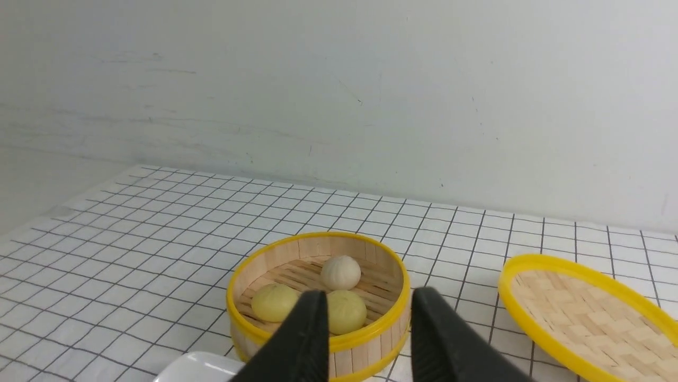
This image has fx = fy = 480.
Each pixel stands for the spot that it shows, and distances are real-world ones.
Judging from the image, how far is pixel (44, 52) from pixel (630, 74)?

about 119.1 centimeters

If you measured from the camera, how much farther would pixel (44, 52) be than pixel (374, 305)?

about 51.7 centimeters

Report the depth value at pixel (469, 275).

about 69.0 centimeters

